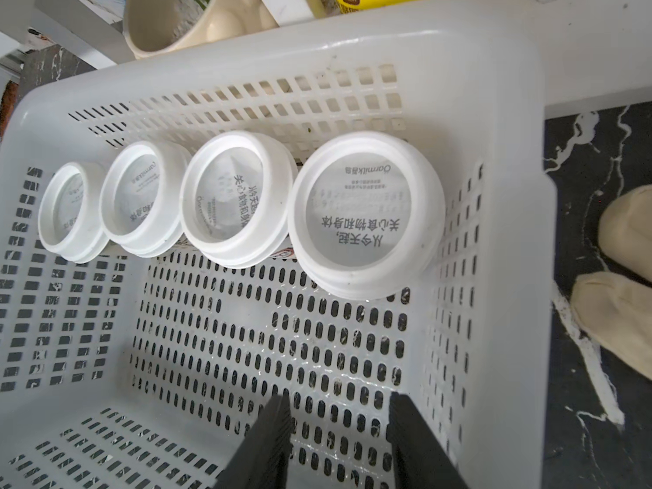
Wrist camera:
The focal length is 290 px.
| the point at (x=153, y=272)/the point at (x=267, y=449) farther from lens | the point at (x=153, y=272) |
| the point at (x=215, y=76) depth (from camera) | 6.1 inches |
| spatial distance the point at (x=153, y=272) to the point at (x=124, y=380) | 3.8 inches |
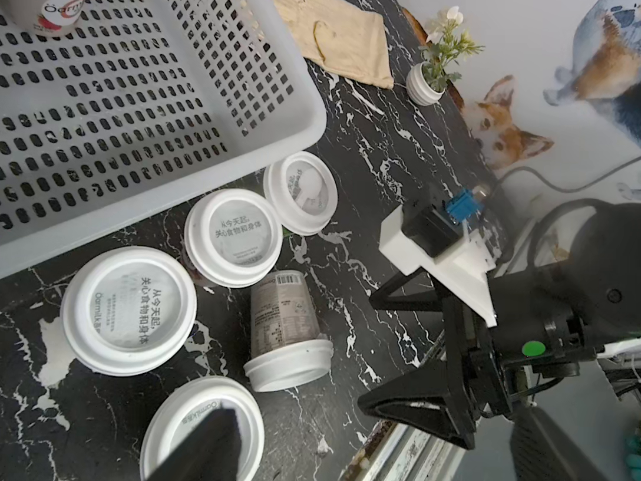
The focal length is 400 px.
| the point at (x=634, y=236)/the point at (x=198, y=345) farther from lens | the point at (x=198, y=345) |
| the point at (x=375, y=276) depth (from camera) | 18.3 inches |
| spatial distance the point at (x=323, y=143) to the point at (x=198, y=345) | 9.9 inches |
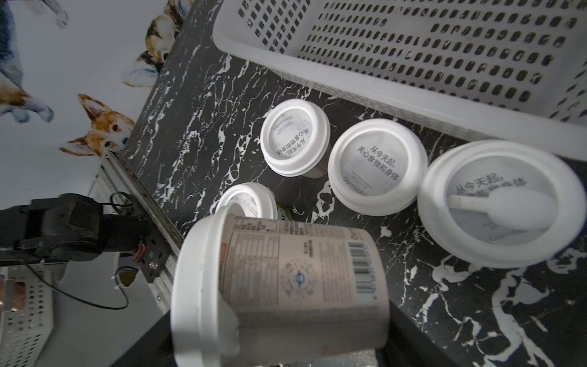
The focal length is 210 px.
| the point at (x=106, y=175)/the point at (x=303, y=327) farther from lens | the point at (x=106, y=175) |
| the point at (x=330, y=236) depth (from camera) | 3.3 inches |
| spatial distance the point at (x=330, y=236) to the point at (x=90, y=141) | 28.3 inches |
